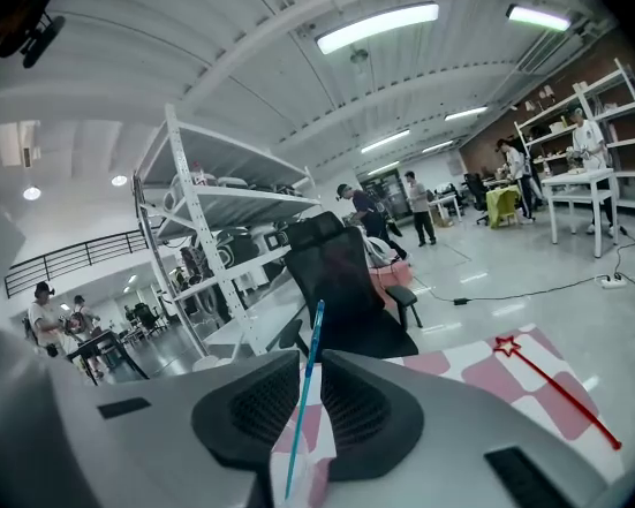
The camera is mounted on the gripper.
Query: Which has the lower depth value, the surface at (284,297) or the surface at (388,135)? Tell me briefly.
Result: The surface at (284,297) is nearer.
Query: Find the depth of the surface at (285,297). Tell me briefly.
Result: 1.40 metres or so.
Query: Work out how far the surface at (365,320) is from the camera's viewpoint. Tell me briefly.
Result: Its depth is about 0.97 metres.
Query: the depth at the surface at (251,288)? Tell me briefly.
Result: Depth: 4.36 metres.
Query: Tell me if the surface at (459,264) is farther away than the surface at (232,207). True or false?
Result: True
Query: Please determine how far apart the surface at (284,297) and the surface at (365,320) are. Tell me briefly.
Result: Around 0.73 metres.
